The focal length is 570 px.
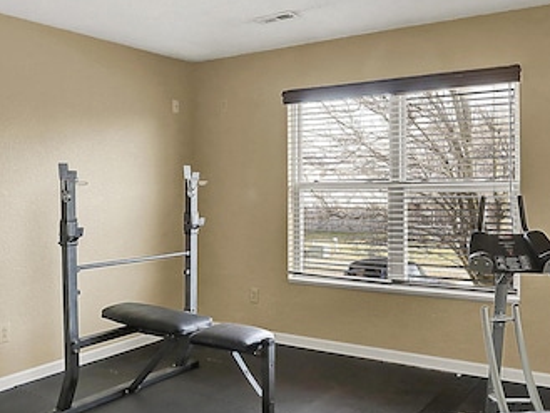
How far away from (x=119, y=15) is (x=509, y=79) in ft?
8.25

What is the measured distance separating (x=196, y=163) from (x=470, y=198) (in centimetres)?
240

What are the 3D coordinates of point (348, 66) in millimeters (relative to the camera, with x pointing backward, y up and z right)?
(-4288, 1058, 555)

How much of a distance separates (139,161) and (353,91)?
69.8 inches

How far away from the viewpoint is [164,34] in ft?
13.5

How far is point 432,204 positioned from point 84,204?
8.14 feet

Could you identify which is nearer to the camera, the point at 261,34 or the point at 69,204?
the point at 69,204

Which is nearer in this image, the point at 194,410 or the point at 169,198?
the point at 194,410

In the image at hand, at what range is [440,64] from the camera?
3886mm

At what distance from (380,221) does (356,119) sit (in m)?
0.79

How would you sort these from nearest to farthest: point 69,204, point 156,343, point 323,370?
point 69,204 → point 323,370 → point 156,343

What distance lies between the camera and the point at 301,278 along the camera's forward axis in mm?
4593

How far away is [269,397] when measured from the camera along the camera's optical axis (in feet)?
9.99

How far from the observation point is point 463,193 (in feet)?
12.7

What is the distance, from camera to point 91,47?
418 centimetres

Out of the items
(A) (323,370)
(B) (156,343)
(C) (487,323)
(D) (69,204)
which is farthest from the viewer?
(B) (156,343)

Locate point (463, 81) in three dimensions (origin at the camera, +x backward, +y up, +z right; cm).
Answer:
(-377, 83, 125)

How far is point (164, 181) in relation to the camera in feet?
15.9

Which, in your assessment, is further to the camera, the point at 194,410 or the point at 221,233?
the point at 221,233

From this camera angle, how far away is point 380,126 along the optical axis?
422cm

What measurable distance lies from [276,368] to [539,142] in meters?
2.31

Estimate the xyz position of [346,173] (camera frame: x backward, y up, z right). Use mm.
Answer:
(-4395, 259, 553)

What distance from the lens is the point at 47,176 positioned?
393cm
